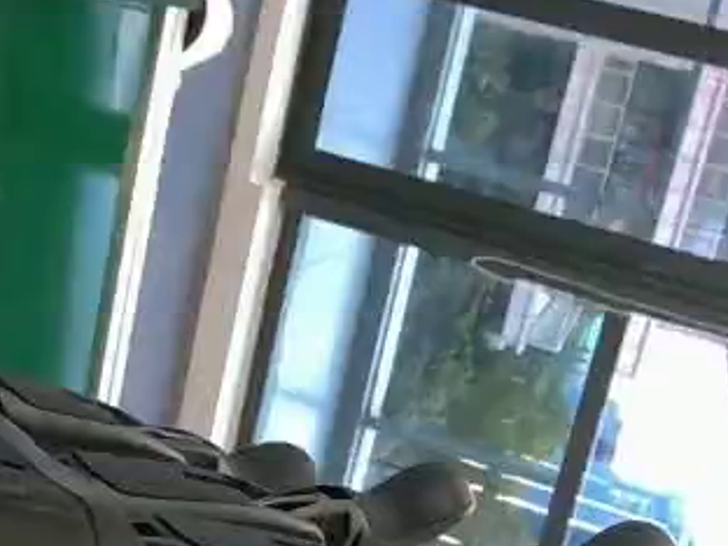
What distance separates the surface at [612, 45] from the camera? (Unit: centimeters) ~276.1 centimeters
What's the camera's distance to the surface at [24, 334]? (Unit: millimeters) ~876 millimeters
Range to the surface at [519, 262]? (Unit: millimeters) ~2925 millimeters
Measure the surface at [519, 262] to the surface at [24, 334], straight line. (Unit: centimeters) ~218.0 centimeters
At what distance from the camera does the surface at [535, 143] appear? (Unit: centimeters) ~287.6 centimeters
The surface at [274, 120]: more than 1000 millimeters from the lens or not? yes
